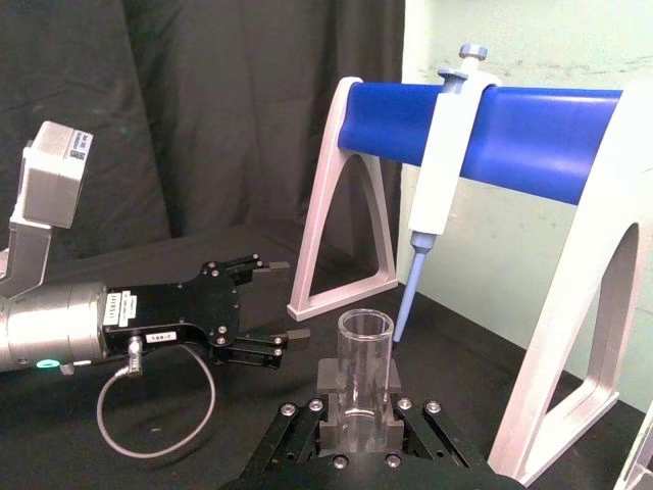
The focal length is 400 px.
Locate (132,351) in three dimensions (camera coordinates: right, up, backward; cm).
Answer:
(-13.6, -7.4, -28.0)

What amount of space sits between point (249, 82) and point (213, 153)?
0.453ft

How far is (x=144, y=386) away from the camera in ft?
1.28

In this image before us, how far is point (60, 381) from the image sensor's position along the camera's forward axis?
0.40 meters

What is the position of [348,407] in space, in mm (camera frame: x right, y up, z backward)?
(8, -58, -143)

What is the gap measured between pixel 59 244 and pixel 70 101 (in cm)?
21.9

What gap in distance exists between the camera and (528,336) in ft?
2.51

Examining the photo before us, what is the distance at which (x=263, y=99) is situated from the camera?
28.15 inches

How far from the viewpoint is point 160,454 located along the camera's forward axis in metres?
0.30

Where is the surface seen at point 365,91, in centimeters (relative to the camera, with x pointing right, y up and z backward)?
(4.1, 15.7, -40.9)

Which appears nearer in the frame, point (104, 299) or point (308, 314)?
point (104, 299)

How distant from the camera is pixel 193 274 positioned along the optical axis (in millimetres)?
598

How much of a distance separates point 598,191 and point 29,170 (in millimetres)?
301

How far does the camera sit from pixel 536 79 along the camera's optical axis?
633 mm

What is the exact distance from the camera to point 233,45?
25.93 inches

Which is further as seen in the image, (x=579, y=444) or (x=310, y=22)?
(x=310, y=22)

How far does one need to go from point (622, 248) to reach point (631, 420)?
19.1 cm

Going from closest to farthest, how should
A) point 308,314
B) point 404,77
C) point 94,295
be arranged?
point 94,295, point 308,314, point 404,77

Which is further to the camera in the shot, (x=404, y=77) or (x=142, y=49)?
(x=404, y=77)

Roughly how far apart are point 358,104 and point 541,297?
0.53 meters

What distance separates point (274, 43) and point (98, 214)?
408 mm

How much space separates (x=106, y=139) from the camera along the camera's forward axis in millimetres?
599

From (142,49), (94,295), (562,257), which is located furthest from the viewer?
(142,49)
